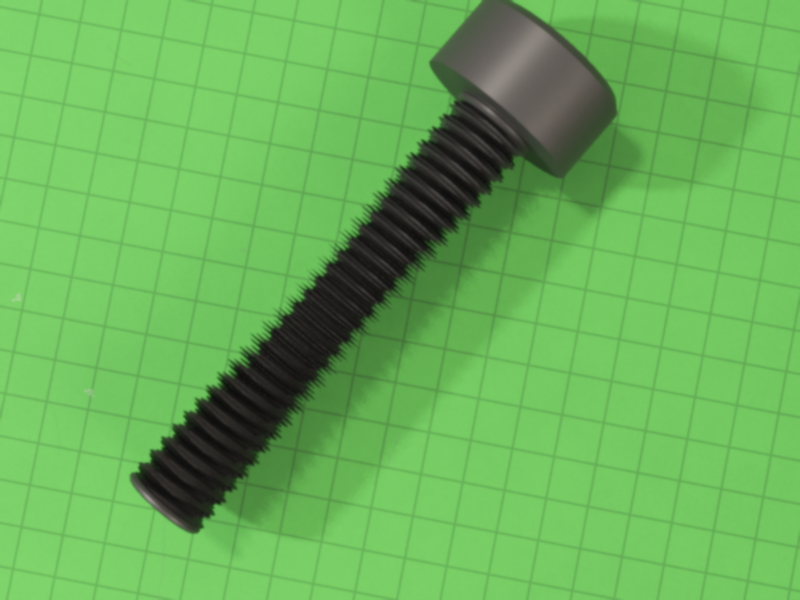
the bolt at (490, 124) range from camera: 33.5cm
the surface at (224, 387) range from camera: 34.0cm
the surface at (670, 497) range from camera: 35.7cm
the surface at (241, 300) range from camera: 35.9cm
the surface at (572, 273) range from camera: 35.9cm
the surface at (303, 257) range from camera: 36.0cm
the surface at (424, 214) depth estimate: 33.5cm
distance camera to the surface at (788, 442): 35.8cm
